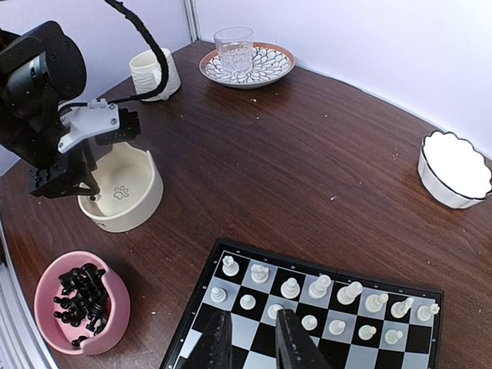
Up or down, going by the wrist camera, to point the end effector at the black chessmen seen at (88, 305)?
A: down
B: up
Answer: A
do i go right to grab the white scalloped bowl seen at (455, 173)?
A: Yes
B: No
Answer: A
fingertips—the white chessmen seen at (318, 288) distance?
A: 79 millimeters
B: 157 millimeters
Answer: B
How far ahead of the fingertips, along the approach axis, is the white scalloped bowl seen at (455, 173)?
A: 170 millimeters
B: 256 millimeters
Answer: B
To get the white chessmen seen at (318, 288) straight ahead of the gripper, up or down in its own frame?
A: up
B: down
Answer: B
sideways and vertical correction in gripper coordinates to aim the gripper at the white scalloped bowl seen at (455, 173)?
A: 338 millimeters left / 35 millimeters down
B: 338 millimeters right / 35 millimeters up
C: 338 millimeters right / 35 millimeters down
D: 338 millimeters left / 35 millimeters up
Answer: C
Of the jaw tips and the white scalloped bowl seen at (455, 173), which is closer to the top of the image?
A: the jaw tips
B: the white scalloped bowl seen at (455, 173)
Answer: B
